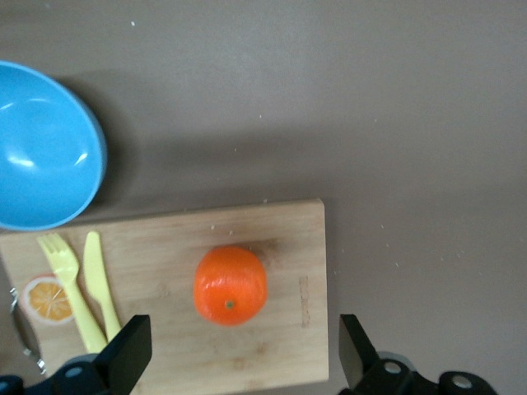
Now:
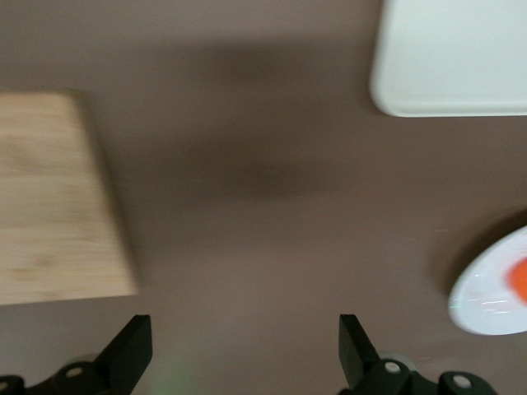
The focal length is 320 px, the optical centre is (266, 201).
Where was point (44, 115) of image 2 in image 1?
[301, 220]
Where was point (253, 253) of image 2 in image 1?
[437, 331]
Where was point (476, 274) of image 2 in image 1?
out of view
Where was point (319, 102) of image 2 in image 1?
[506, 194]
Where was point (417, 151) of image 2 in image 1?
out of view
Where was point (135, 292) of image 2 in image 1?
[324, 377]
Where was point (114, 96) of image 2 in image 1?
[348, 201]
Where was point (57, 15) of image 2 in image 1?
[323, 147]
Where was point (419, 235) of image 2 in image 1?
out of view
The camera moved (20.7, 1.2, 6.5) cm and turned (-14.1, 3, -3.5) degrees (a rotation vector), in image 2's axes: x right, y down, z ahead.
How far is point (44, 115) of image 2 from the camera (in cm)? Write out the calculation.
Match in image 1: (301, 220)
Lens distortion: small
Corrected for the turn = (301, 220) rotated by (14.1, -3, 3.5) degrees = (286, 142)
Disparity in x = 286 - 44 = 242 px
Pixels from centre = 286 - 266 = 20 px
Depth = (focal length · move right - pixels from centre · move ahead) / disparity = (320 · 20.7 - 20 · 6.5) / 242 = (6624 - 130) / 242 = 6494 / 242 = 26.8 cm
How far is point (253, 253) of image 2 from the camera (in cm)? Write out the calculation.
Match in image 1: (437, 331)
Lens distortion: small
Corrected for the turn = (437, 331) rotated by (14.1, -3, 3.5) degrees = (400, 253)
Disparity in x = 400 - 253 = 147 px
Pixels from centre = 400 - 266 = 134 px
Depth = (focal length · move right - pixels from centre · move ahead) / disparity = (320 · 20.7 - 134 · 6.5) / 147 = (6624 - 871) / 147 = 5753 / 147 = 39.1 cm
